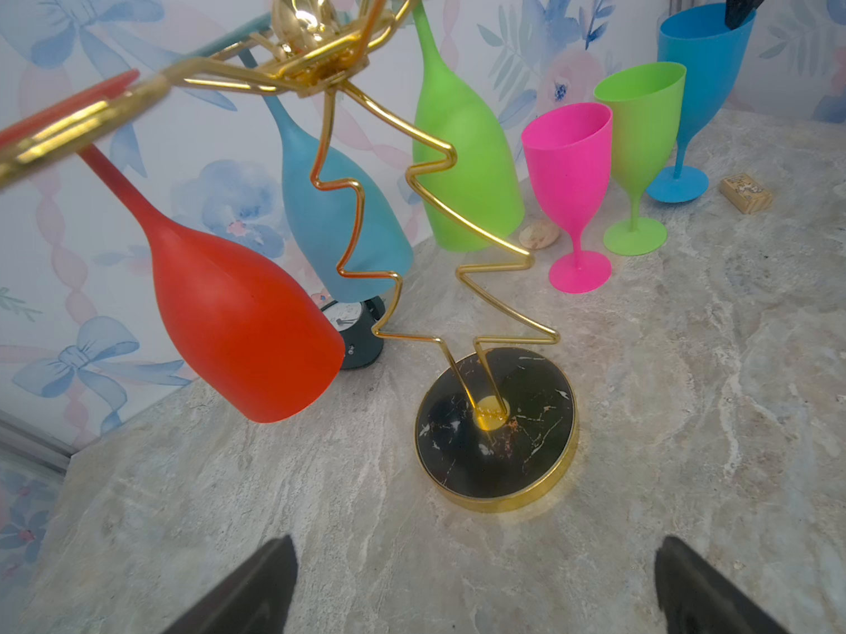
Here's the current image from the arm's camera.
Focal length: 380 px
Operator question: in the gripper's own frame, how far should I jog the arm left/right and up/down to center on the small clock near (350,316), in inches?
5.7 in left, then 3.6 in down
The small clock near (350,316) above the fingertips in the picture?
Yes
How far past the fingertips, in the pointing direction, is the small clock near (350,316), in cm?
Roughly 36.5 cm
